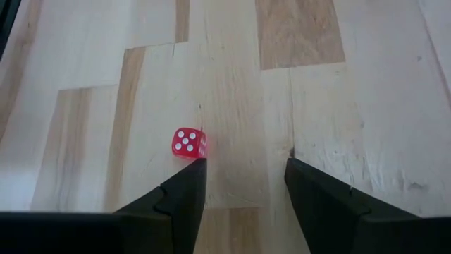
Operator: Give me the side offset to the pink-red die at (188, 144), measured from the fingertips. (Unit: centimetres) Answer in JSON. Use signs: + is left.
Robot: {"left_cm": 2.8}
